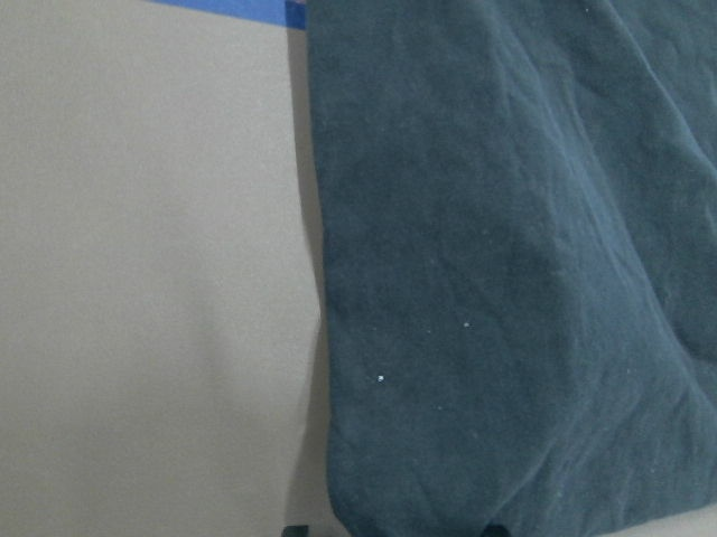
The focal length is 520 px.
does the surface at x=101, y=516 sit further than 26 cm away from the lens no
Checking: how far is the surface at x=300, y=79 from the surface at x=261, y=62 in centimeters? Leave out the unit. 1.4
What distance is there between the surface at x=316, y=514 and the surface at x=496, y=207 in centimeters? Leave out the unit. 11.3
